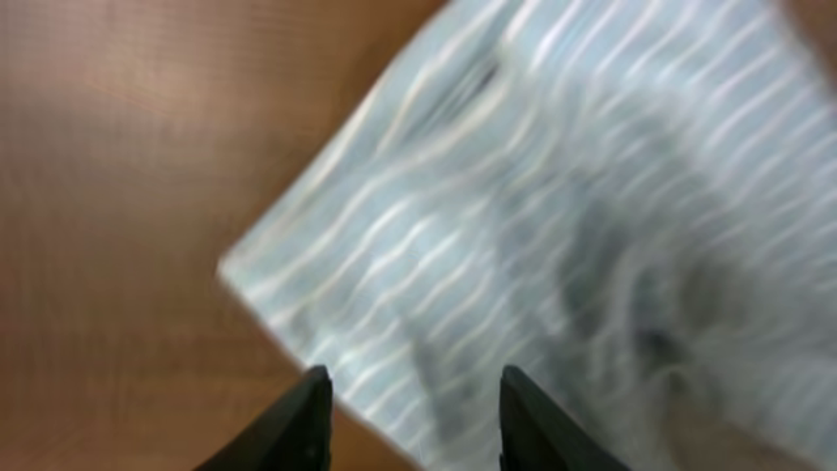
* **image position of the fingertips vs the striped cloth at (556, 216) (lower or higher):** lower
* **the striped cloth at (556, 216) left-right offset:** 4.7 cm to the right
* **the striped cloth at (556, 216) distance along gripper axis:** 6.2 cm
